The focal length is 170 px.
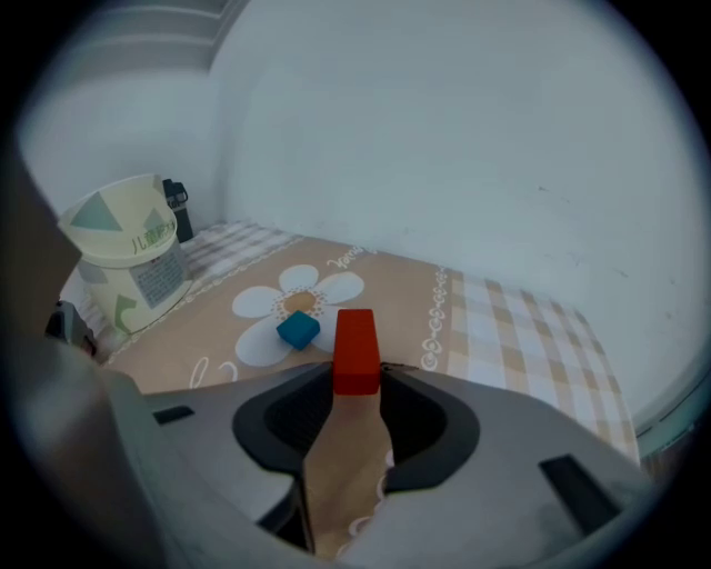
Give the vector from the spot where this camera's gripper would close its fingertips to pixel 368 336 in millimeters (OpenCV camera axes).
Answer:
(17, -10, 18)

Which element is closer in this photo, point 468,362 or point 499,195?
point 468,362

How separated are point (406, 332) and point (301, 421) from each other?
13.5 cm

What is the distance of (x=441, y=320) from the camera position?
188mm

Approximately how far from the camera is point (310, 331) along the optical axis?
15.6 cm

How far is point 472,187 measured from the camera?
21.8 centimetres

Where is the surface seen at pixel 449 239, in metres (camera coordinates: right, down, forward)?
(0.170, -0.074, 0.278)

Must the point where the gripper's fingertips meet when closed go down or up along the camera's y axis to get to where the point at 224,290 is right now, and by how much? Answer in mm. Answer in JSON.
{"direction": "up", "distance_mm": 37}

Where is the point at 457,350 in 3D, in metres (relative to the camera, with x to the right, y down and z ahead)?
(0.106, 0.074, 0.153)

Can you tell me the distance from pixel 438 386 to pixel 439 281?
8.48 inches

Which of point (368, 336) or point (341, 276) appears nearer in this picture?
point (368, 336)

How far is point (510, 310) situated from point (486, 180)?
0.206m

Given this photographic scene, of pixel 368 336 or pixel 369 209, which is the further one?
pixel 369 209

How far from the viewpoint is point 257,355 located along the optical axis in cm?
14.3

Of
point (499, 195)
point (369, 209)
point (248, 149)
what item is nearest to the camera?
point (499, 195)

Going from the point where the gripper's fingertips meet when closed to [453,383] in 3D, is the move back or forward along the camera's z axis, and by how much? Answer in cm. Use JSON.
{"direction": "back", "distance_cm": 3.5}

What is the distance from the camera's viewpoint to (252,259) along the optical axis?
0.302 m

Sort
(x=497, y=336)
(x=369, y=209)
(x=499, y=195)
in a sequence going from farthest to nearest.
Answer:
(x=369, y=209)
(x=499, y=195)
(x=497, y=336)

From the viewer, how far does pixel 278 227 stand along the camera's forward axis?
461 millimetres

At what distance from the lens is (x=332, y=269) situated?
0.914ft

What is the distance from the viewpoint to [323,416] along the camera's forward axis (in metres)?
0.083

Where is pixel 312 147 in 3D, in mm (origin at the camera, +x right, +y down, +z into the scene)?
(-93, -287, 300)

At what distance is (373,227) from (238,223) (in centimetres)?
49.2

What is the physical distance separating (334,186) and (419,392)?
14.54 inches

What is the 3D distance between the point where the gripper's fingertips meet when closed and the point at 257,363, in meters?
0.094

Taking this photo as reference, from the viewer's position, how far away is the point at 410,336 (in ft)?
0.557

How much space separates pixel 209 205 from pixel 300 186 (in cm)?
55.4
